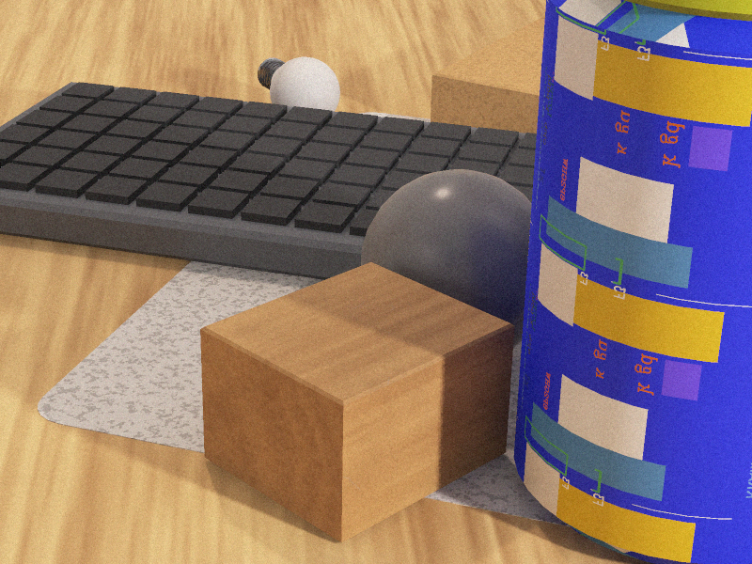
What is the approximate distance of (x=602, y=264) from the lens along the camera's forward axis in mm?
321

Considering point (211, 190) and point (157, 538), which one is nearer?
point (157, 538)

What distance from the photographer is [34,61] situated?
2.300 feet

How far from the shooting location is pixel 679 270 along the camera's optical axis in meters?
0.310

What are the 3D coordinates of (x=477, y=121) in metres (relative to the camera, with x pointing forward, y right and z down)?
(0.606, 0.042, -0.066)

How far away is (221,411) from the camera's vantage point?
37.3cm

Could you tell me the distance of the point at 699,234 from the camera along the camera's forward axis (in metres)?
0.306

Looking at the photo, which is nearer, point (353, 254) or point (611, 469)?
point (611, 469)

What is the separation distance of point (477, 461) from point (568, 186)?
9.1cm

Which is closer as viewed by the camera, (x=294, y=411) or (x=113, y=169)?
(x=294, y=411)

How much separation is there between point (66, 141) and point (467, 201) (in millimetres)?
204

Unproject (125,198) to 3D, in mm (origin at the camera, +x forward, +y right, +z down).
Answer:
(504, -86, -28)

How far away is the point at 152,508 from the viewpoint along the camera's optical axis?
365 millimetres

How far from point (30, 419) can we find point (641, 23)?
0.662ft

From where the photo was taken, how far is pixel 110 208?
0.502m

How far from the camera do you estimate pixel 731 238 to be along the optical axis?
30.4 centimetres

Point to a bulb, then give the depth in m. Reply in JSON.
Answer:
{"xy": [300, 83], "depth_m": 0.604}

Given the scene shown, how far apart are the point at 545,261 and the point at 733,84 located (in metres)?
0.066
